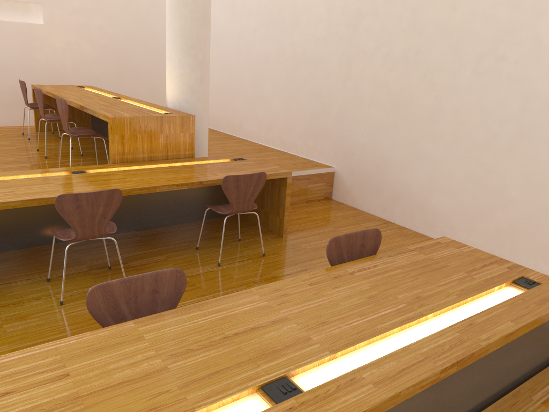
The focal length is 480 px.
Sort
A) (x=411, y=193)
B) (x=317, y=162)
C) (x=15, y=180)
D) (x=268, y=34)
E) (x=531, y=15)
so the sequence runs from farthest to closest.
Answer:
(x=268, y=34) > (x=317, y=162) > (x=411, y=193) > (x=531, y=15) > (x=15, y=180)

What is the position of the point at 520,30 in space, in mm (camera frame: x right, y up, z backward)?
(1867, 1327, -3604)

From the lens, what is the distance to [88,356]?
4.79ft

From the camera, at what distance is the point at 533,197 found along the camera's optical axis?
12.1 feet

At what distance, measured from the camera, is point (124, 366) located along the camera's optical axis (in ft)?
4.69

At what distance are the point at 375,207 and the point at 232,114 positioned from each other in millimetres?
3006

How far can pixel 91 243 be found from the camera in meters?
3.82

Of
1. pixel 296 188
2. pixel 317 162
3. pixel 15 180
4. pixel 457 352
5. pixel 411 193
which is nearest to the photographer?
pixel 457 352

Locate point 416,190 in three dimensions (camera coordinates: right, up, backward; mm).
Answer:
(1365, 147, -4560)

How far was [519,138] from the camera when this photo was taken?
3.71 metres

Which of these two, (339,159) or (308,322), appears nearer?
(308,322)

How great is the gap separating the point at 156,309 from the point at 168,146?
2.52 m

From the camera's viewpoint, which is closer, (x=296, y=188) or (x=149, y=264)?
(x=149, y=264)

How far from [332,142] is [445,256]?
314 centimetres

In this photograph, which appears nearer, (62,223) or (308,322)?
(308,322)

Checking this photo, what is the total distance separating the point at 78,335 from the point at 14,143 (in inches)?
188

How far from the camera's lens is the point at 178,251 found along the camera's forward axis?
12.4 ft

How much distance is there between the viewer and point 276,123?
623 cm

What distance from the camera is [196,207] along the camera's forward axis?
4.45 metres

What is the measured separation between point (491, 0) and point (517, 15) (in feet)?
0.84

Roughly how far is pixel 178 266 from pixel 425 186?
242 cm

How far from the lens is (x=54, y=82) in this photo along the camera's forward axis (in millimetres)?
6812

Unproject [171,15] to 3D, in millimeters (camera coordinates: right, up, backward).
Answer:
(-960, 1781, -4444)
